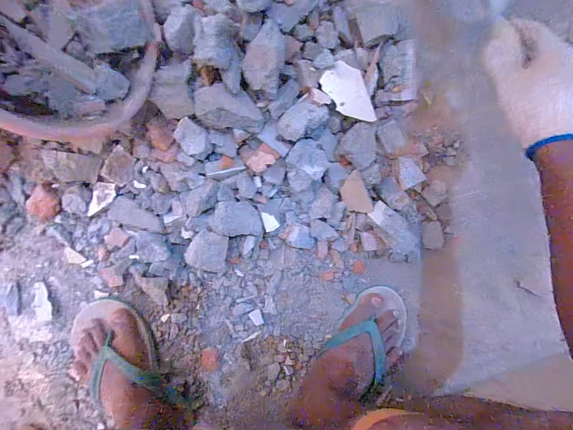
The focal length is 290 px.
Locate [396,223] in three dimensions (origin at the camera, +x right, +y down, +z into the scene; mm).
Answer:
(178, 13, 471)

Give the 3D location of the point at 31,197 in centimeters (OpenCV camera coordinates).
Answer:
(-38.0, -2.6, 43.3)

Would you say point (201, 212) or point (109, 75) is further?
point (201, 212)

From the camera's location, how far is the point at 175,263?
17.72 inches

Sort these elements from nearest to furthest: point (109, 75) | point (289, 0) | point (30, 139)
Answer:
point (109, 75) < point (289, 0) < point (30, 139)

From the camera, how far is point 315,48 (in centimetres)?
40.3

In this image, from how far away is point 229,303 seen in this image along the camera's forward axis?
0.481 meters

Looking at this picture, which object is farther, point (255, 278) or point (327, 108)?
point (255, 278)

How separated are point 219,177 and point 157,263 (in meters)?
0.163

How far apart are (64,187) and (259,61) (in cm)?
33.8

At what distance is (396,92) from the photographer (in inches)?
17.61

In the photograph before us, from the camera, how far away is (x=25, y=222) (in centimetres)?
43.8

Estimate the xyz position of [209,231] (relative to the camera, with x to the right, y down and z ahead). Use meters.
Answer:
(-0.115, 0.025, 0.433)

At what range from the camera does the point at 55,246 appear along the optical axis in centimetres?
44.3

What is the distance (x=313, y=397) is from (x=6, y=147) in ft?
1.966

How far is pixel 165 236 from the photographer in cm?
43.4

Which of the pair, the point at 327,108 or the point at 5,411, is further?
the point at 5,411

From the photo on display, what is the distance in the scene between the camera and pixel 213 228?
1.417 ft

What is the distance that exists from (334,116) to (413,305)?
0.354m

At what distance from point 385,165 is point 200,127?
0.284 meters

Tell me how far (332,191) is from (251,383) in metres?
0.350

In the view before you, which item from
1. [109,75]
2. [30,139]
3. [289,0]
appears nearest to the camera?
[109,75]

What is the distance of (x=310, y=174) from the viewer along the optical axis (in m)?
0.404
